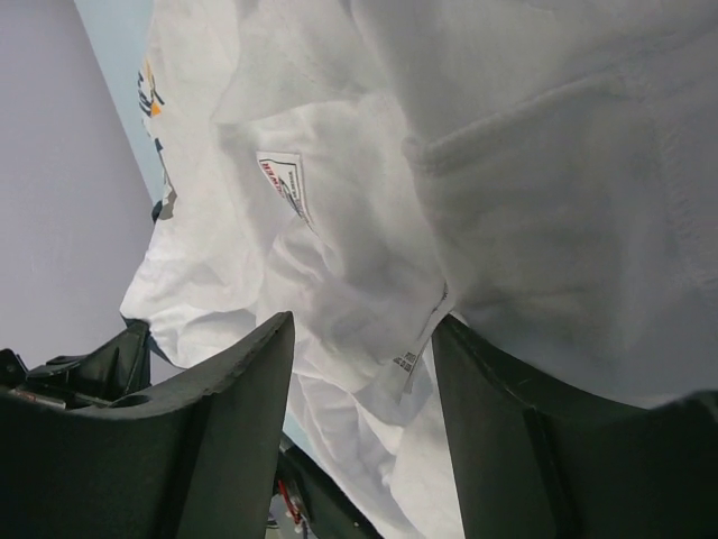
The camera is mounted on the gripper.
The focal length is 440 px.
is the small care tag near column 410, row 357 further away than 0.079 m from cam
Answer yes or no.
Yes.

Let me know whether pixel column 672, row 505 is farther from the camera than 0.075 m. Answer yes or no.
No.

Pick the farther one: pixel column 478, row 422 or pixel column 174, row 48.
Pixel column 174, row 48.

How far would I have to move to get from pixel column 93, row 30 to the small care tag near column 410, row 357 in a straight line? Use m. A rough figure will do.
0.69 m.

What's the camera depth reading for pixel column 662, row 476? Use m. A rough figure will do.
0.04 m.

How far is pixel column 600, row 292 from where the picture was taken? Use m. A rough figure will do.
0.11 m.

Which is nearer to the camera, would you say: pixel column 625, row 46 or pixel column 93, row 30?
Pixel column 625, row 46.

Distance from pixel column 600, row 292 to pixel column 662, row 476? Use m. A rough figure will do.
0.08 m.

